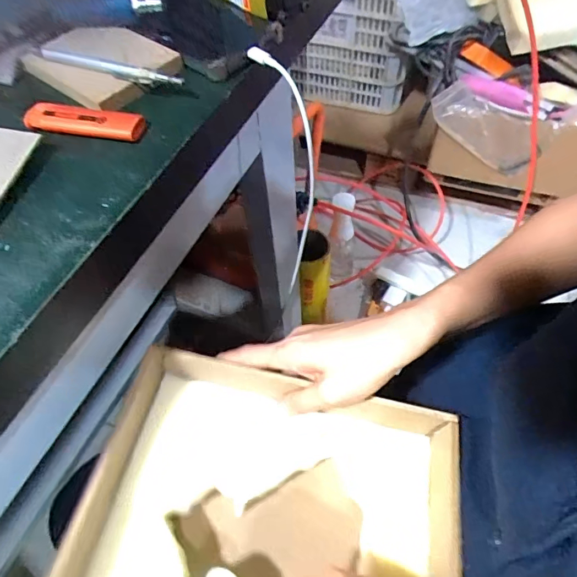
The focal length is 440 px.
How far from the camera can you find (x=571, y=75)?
0.890 metres

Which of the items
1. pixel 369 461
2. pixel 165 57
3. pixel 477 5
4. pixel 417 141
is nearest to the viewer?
pixel 165 57

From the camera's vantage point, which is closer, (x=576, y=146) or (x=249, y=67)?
(x=249, y=67)

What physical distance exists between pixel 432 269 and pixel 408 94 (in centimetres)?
51.2

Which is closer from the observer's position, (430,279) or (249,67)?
(249,67)

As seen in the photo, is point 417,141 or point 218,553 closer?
point 218,553

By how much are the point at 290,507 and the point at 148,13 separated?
16.72 inches

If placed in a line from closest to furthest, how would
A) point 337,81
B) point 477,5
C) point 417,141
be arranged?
1. point 477,5
2. point 417,141
3. point 337,81

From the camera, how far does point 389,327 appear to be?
0.318 metres

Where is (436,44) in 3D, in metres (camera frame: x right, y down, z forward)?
(0.326, -0.537, 0.965)

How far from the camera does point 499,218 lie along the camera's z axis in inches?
47.17

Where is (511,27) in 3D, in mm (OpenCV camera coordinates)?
(429, -501, 843)

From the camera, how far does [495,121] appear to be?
876mm

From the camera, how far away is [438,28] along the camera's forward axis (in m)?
0.931

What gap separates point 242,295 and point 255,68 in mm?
614

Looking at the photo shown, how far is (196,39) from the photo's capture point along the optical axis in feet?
1.194

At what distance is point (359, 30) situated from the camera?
1105 millimetres

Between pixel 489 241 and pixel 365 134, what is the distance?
44.9 centimetres

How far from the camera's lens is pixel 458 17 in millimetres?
934

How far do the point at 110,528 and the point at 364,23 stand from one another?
1179 mm

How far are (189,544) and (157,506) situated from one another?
0.045m

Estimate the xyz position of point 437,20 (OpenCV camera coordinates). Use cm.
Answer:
(32.2, -57.8, 94.3)

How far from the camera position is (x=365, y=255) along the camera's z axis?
1.165 metres
